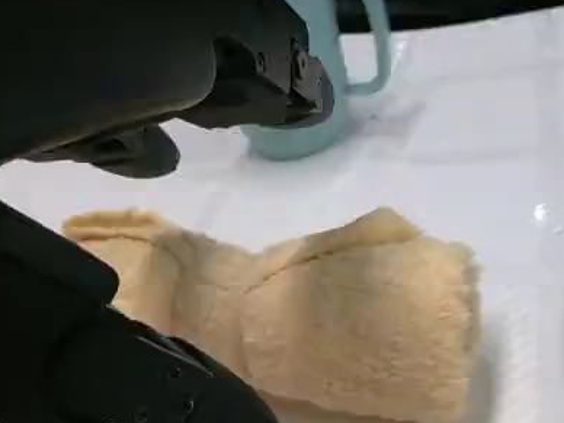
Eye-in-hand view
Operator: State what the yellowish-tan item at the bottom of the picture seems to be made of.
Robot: It seems to be made of soft, fuzzy fabric.
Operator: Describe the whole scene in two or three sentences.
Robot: A crumpled, folded yellowish-tan cloth lies on a shiny white surface. Behind it stands a light blue vessel with a handle, partly hidden by a black gripper. The gripper reaches in from the left side of the picture.
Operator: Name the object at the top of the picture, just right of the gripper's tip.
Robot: It is a light blue mug or pitcher with a handle.
Operator: How far is the towel at (340, 319) from where the picture was taken? (in millimetres) Number only.
Robot: 170
Operator: Is the distance from the camera to pixel (401, 83) smaller than the distance from the camera to pixel (545, 233)? Write 1 for yes and 0 for no.
Robot: 0
